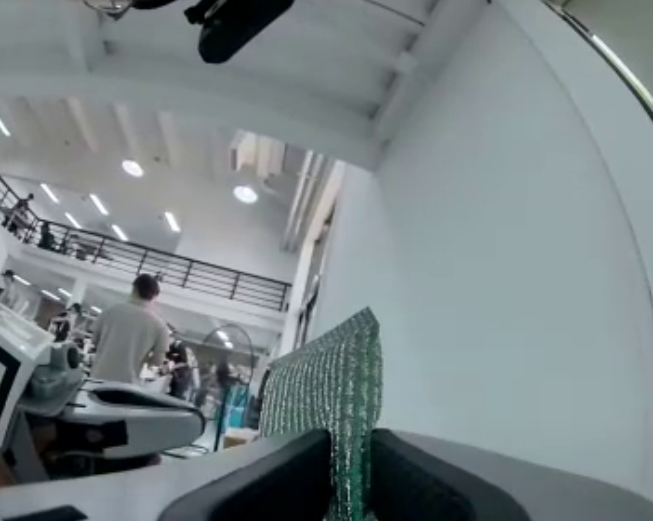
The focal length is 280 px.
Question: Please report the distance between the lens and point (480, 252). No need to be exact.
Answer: 59 cm

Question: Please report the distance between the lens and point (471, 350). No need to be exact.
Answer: 52 cm

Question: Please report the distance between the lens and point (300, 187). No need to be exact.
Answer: 532 cm

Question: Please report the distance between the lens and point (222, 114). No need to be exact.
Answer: 154 cm

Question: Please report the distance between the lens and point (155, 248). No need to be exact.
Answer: 589 cm

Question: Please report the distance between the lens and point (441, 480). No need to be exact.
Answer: 6 cm

